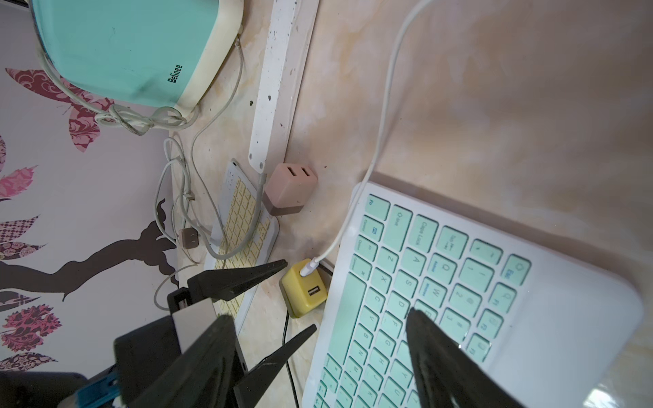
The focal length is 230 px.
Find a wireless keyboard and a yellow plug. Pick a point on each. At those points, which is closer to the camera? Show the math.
Wireless keyboard: at (542, 316), depth: about 11.8 cm
Yellow plug: at (302, 289), depth: about 21.7 cm
Compare the depths: 11.8 < 21.7
Closer: wireless keyboard
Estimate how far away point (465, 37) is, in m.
0.141
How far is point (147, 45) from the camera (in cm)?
29.7
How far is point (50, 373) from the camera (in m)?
0.143
